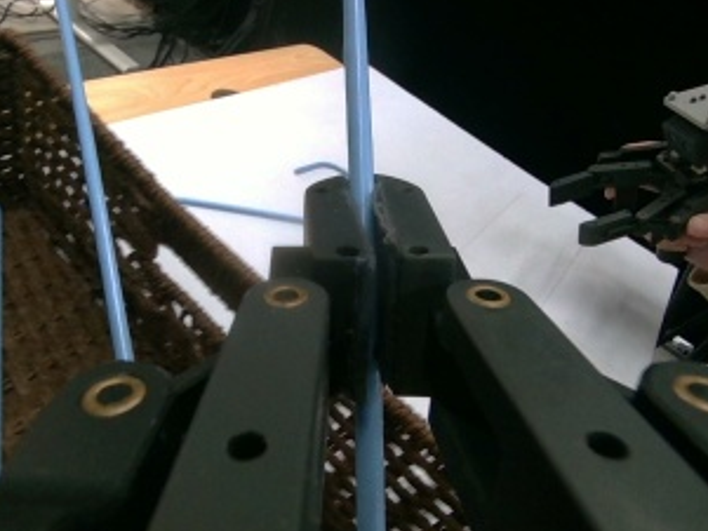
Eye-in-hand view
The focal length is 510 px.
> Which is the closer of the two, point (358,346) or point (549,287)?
point (358,346)
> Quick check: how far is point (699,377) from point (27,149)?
36.7 cm
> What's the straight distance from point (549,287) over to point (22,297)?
45.2 cm
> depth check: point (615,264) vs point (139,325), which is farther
point (615,264)
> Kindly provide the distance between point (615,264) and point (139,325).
52.3 cm
